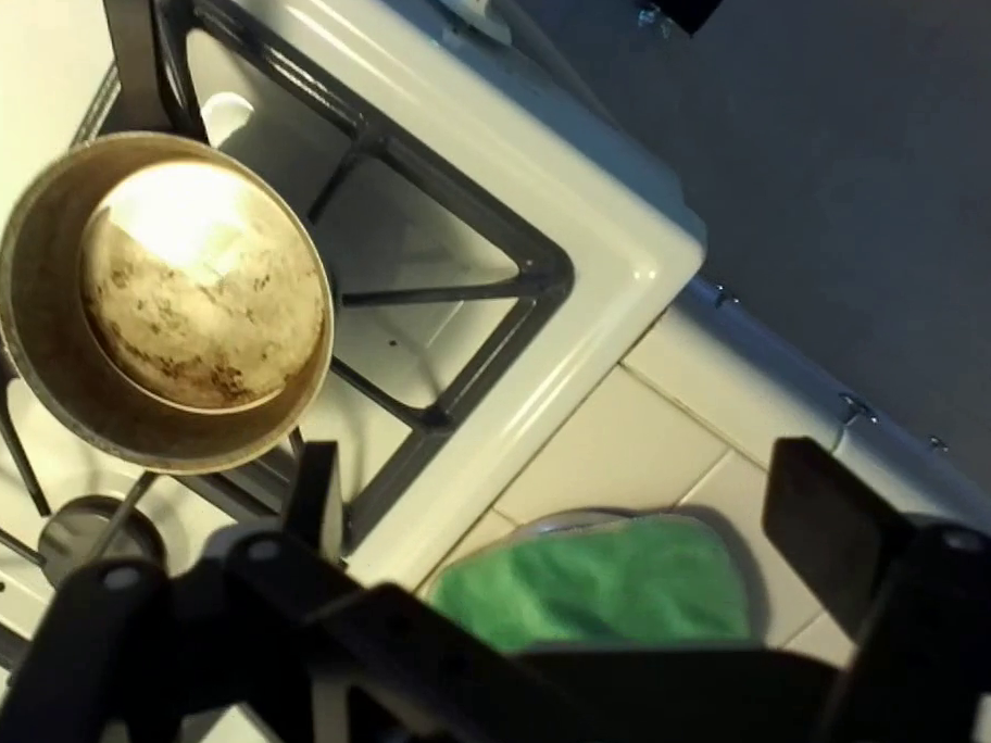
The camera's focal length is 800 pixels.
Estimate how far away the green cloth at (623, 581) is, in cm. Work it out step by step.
Real size ≈ 17.2 cm
Opposite edges: (431, 593), (740, 575)
Apparent size = √((740 − 431)² + (593 − 575)²) = 310 px
Distance = focal length × real size / apparent size = 800 × 17.2 / 310 = 44.4 cm
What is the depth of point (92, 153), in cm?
36.0
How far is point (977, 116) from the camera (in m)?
1.237
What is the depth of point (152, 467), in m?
0.398
